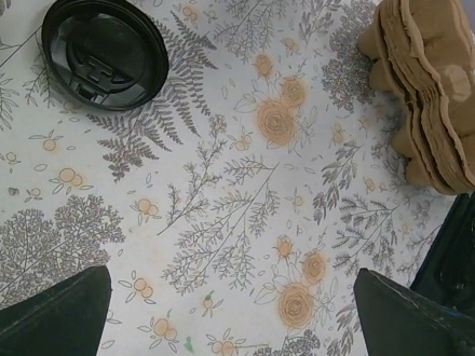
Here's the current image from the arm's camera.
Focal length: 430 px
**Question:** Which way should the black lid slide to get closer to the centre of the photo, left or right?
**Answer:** right

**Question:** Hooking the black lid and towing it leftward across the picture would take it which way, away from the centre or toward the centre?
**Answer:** away from the centre

